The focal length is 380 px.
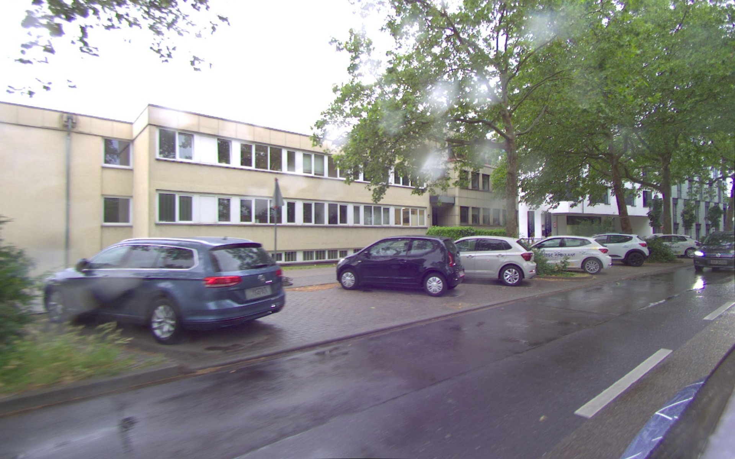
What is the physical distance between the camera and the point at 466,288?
34.2ft

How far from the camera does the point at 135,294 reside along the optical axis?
5638 mm

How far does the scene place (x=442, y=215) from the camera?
101 feet

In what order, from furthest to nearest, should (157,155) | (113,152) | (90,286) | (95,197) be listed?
(113,152), (95,197), (157,155), (90,286)

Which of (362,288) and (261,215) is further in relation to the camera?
(261,215)

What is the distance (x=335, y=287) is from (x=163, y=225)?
10620 mm

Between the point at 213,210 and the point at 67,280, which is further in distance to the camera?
the point at 213,210

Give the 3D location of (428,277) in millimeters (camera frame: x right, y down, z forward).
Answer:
(1625, 1260, 9437)

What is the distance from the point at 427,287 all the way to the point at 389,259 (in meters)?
1.21

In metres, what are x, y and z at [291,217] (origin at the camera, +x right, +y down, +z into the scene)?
(-4.96, -0.52, 26.32)

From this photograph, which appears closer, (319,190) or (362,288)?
(362,288)

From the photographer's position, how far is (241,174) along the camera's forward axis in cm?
1939

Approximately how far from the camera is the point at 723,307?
291 inches

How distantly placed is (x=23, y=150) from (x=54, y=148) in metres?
1.11

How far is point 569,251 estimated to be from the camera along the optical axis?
48.6 feet

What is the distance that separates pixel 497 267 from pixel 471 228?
14.2 meters

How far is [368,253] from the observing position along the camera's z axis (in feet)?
33.1

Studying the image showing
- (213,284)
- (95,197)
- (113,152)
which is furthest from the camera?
(113,152)

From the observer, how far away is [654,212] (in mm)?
45212

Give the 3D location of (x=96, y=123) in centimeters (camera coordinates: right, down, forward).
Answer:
(-1292, -474, 1842)

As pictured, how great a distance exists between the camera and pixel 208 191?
60.1 ft

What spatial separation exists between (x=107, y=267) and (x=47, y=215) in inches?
593

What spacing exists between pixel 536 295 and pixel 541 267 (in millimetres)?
2025
